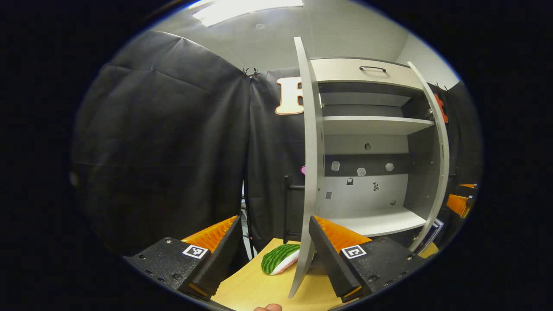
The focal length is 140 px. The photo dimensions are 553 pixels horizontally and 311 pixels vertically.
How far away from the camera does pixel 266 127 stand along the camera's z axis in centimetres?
81.0

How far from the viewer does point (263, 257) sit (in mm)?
540

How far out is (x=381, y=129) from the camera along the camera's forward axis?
17.44 inches

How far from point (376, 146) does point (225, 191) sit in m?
0.78

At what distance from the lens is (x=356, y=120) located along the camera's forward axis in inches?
15.27

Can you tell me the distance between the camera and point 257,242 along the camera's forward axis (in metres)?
0.80

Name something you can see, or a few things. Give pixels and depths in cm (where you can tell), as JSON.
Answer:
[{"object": "bare white floor board", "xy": [380, 220], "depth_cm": 39.9}, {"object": "wooden worktop", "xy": [255, 287]}, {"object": "shelf", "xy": [376, 125], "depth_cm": 41.2}, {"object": "green striped watermelon-slice toy", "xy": [280, 258], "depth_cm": 49.4}]

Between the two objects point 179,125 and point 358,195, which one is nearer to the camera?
point 179,125

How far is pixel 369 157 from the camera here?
1.846 feet

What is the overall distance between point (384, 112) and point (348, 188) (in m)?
0.49

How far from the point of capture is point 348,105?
605 mm

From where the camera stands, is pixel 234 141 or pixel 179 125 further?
pixel 234 141

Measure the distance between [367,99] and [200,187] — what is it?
33.92 inches

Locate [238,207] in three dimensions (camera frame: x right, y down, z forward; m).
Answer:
(-0.215, 0.311, 0.694)

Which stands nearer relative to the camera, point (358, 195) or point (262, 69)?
point (358, 195)

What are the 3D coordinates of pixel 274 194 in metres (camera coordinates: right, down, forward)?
(-0.014, 0.246, 0.785)

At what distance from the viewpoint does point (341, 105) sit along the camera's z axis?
61.7 centimetres

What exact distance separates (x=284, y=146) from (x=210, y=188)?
0.46 m
